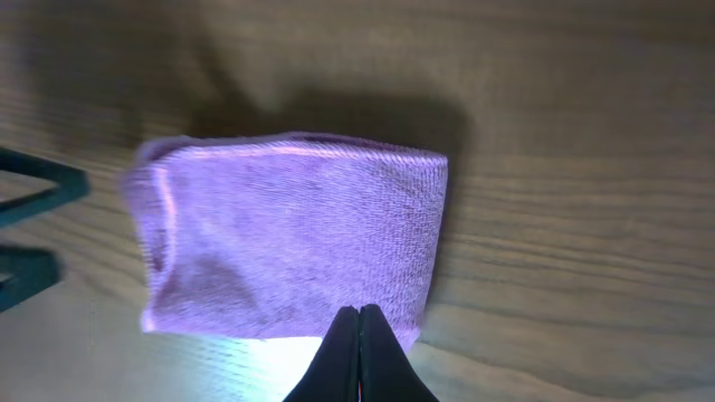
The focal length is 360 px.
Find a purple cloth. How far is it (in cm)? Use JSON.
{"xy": [288, 219], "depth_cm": 17.8}
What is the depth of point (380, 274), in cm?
17.6
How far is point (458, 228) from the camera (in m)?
0.194
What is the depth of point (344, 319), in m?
0.083
